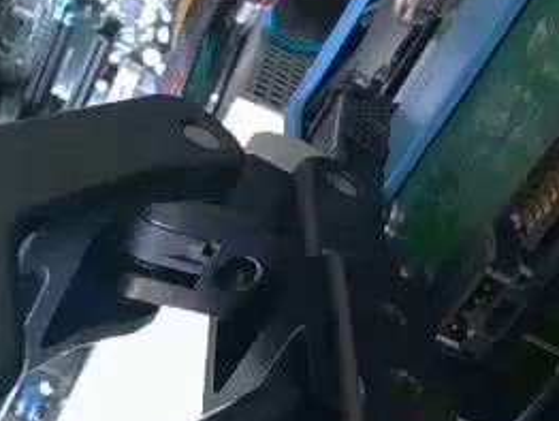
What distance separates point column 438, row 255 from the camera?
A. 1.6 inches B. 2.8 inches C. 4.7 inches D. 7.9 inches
C
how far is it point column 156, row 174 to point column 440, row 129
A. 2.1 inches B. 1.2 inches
A
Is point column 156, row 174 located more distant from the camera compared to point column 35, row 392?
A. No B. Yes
A
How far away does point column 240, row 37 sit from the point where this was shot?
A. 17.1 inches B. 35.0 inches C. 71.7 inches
A
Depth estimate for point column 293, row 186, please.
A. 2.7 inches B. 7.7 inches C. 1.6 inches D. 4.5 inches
D
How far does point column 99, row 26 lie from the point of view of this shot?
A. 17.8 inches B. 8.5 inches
A
